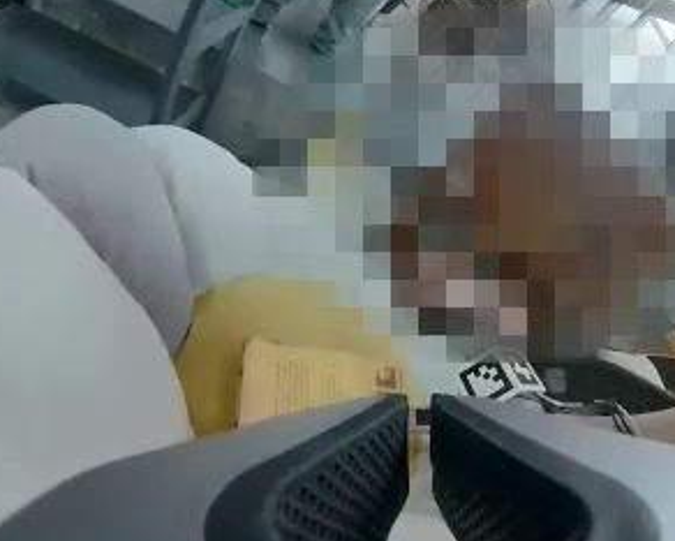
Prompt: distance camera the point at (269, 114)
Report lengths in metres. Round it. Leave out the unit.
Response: 0.96

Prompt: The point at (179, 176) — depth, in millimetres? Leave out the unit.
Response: 516

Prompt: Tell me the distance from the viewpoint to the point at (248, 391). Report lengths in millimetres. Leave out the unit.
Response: 426

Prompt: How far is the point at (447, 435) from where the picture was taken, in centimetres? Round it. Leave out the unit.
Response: 10

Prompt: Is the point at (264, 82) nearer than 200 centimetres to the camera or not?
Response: Yep.

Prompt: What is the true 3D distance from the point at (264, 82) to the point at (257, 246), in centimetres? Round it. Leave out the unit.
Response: 55

